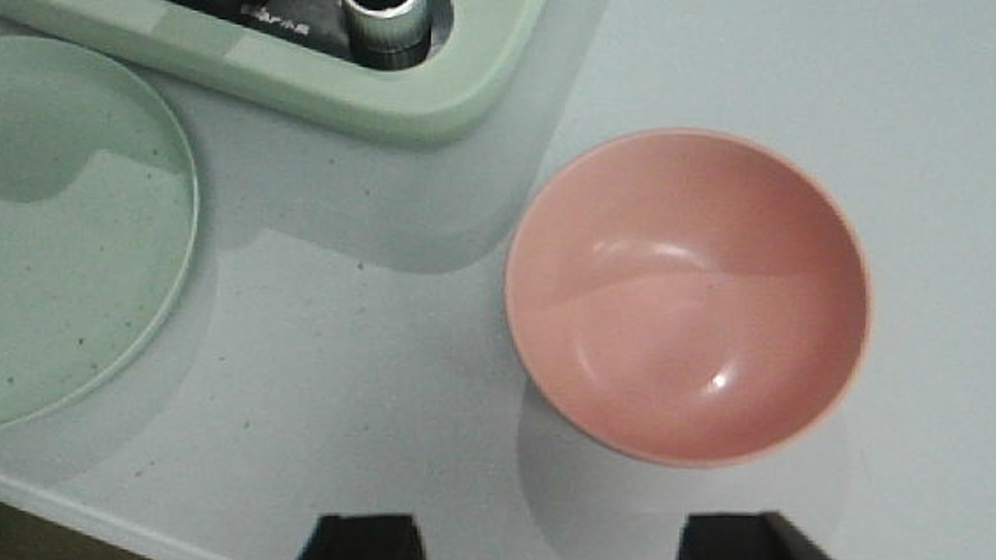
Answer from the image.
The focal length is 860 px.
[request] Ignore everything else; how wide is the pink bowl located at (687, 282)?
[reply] 129 millimeters.
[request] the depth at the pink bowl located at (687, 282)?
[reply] 366 millimeters.
